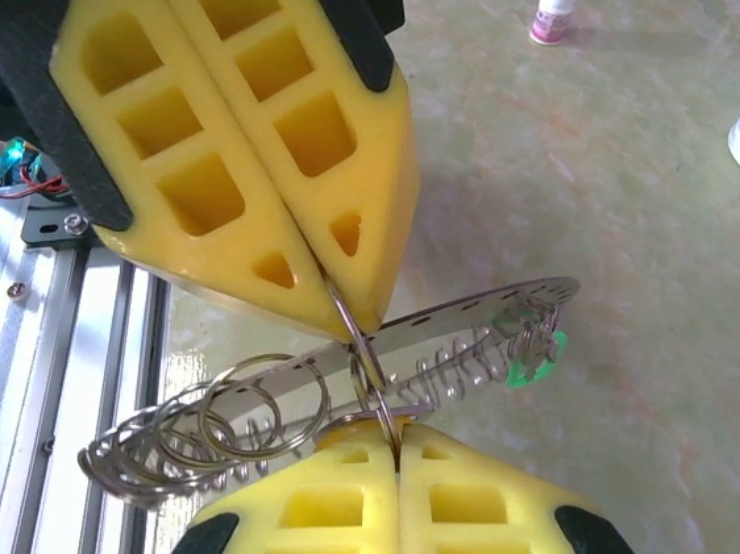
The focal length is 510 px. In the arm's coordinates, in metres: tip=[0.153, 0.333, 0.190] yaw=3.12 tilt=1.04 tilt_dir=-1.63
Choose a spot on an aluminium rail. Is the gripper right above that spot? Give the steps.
Aluminium rail: pixel (28, 333)
Going straight down, the gripper lands at: (377, 545)
Gap right in the picture: about -0.198 m
Gap up in the picture: about 0.108 m
Picture right, in the arm's axes = (cos(yaw), sin(yaw)) = (cos(3.12), sin(3.12)) = (-1.000, 0.022)
Picture up, in the arm's axes = (-sin(yaw), cos(yaw)) = (-0.022, -1.000)
Move = gap right * picture right + gap up * picture up = -0.198 * (-1.000, 0.022) + 0.108 * (-0.022, -1.000) = (0.196, -0.112) m
Target = tip + move = (0.153, 0.333) + (0.196, -0.112) = (0.349, 0.221) m
Length of the move = sqrt(0.196^2 + (-0.112)^2) = 0.226 m
Lined up (within 0.02 m)? 0.226 >= 0.02, so no
